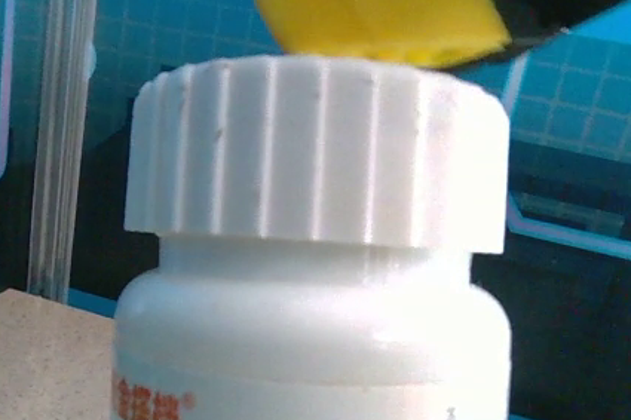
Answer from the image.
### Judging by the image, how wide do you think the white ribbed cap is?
1.5 centimetres

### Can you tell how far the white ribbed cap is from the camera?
4.6 centimetres

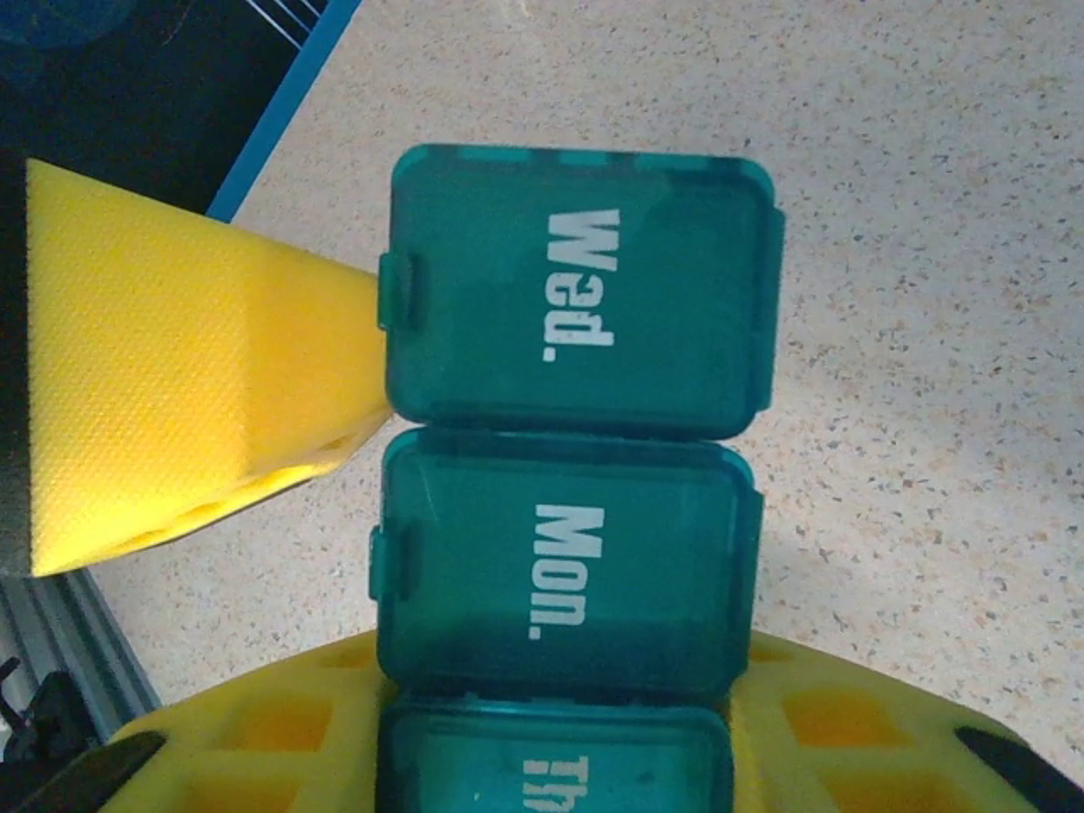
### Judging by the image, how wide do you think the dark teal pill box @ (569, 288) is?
2.8 centimetres

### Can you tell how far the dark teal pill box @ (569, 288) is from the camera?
6.6 centimetres

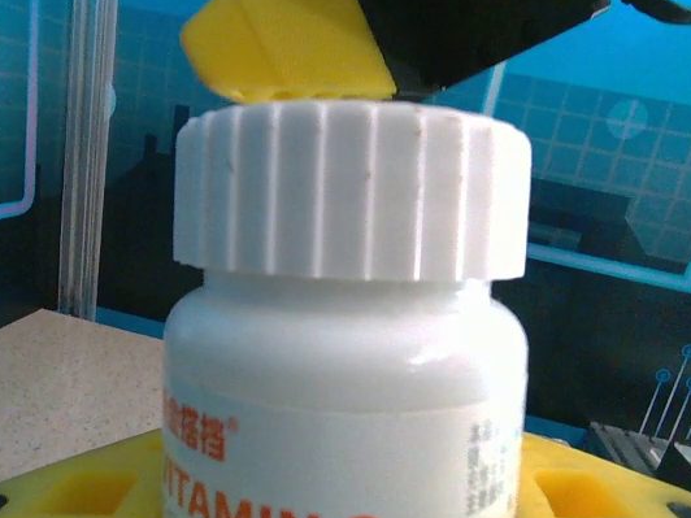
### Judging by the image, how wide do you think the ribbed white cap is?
1.4 centimetres

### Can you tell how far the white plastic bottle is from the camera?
4.0 centimetres

